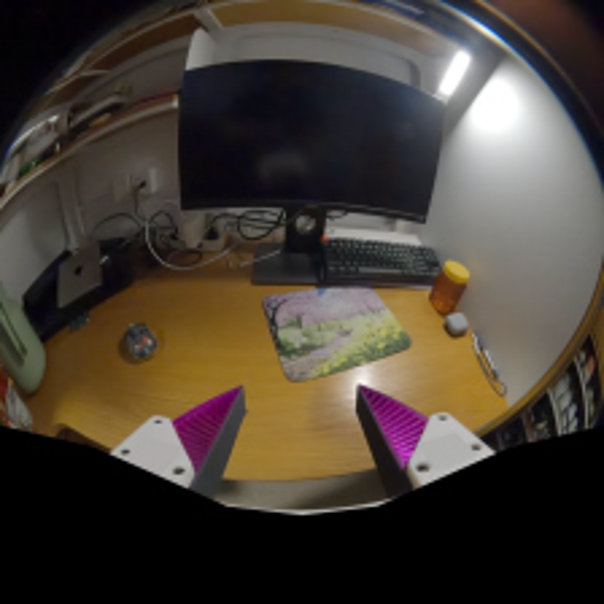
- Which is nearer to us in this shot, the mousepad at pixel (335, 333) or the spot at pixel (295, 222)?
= mousepad at pixel (335, 333)
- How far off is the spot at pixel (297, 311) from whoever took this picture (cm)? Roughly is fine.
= 49
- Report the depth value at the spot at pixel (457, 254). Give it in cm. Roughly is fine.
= 53
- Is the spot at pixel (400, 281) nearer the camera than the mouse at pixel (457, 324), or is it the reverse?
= mouse at pixel (457, 324)
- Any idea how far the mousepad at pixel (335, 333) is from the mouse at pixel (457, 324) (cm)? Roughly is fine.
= 30
